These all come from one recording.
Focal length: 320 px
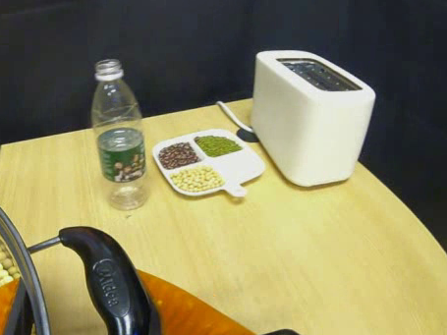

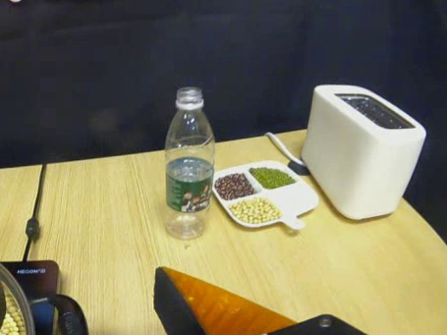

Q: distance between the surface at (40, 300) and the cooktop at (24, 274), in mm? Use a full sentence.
The real-world distance between the surface at (40, 300) and the cooktop at (24, 274) is approximately 47 mm.
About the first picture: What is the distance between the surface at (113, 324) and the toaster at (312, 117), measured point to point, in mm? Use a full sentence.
The Euclidean distance from the surface at (113, 324) to the toaster at (312, 117) measures 366 mm.
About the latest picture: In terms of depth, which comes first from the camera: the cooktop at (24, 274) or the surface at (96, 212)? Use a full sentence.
Of the cooktop at (24, 274) and the surface at (96, 212), nearest the camera position is the cooktop at (24, 274).
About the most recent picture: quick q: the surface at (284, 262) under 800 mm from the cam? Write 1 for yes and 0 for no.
1
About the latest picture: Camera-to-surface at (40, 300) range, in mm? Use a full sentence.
The camera sees the surface at (40, 300) at a depth of 244 mm.
